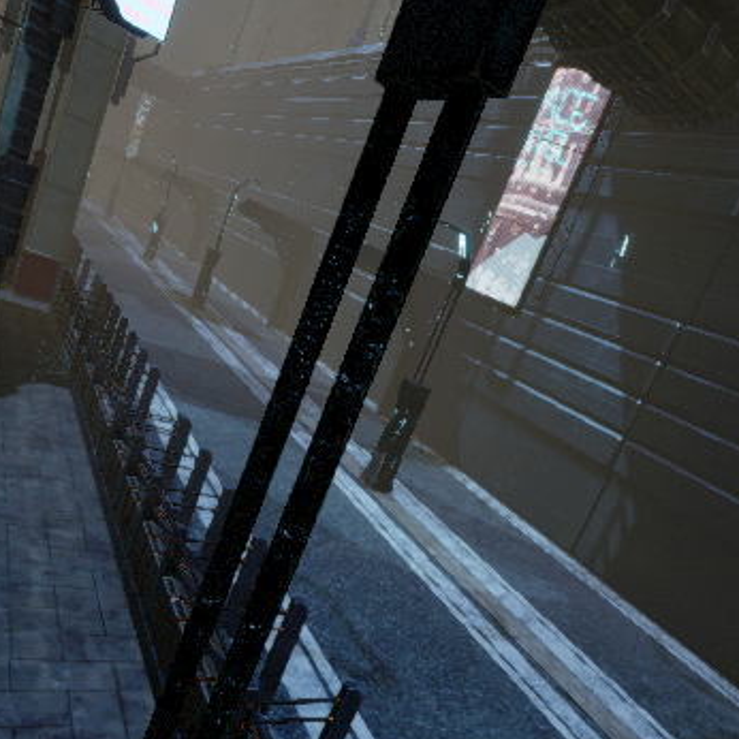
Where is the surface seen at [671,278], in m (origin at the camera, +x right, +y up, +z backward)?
(7.05, 2.02, -15.74)

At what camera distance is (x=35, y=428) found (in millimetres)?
11154

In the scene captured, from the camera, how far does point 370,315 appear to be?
1309mm

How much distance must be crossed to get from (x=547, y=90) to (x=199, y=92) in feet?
148

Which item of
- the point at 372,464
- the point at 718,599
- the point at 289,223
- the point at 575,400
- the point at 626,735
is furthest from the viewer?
the point at 289,223

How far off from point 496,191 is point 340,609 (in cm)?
1685

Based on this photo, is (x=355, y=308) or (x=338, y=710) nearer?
(x=338, y=710)

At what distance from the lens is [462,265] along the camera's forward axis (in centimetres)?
1432

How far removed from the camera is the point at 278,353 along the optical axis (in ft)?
89.3

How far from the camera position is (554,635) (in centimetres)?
1069

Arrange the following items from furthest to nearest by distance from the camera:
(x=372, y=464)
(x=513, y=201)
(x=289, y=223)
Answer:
(x=289, y=223) → (x=513, y=201) → (x=372, y=464)

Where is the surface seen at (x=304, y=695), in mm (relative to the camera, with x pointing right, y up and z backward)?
(-678, -3435, -6824)

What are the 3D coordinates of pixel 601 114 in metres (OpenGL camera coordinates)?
(6.11, 6.47, -18.48)

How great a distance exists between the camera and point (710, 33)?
13958mm

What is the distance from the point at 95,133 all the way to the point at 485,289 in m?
11.3

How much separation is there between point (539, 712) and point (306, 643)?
3.17 meters

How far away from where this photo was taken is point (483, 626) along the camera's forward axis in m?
10.0

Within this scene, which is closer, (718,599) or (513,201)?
(718,599)

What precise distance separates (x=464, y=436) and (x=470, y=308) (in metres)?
4.07

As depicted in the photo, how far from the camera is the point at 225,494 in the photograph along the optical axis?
812 centimetres

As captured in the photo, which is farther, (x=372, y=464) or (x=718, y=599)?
(x=372, y=464)

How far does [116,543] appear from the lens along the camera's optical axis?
834 cm

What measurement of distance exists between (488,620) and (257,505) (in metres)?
9.79
